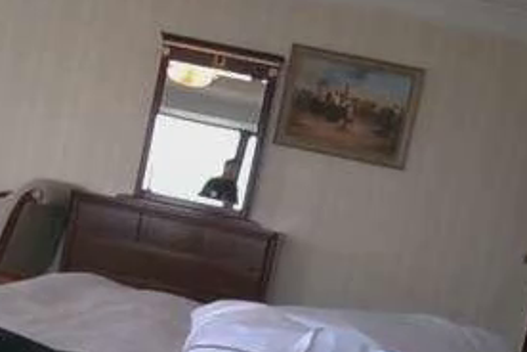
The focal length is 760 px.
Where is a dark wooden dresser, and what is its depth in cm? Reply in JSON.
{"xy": [125, 238], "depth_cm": 395.7}
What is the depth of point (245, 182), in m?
4.330
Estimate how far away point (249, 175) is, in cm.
432.5
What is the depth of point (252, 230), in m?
3.925
